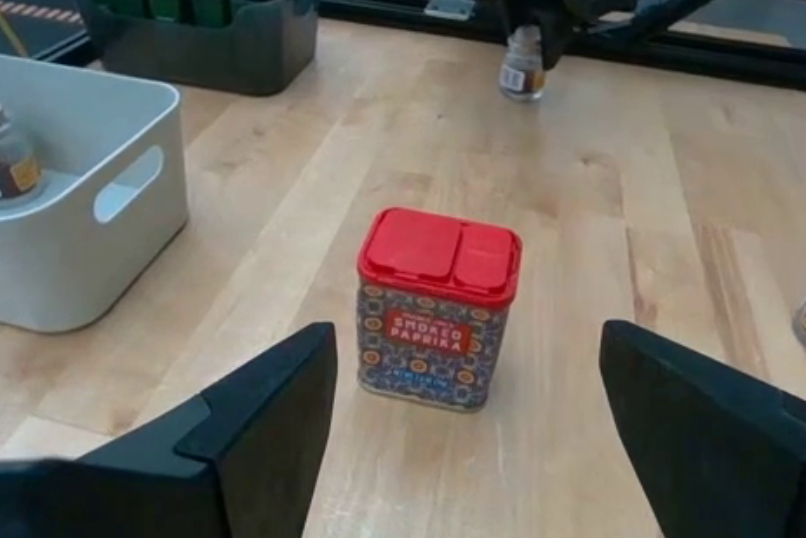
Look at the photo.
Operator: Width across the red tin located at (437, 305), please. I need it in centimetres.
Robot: 6.2cm, roughly.
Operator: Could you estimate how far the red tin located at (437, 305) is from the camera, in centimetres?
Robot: I'd say 22.9cm.
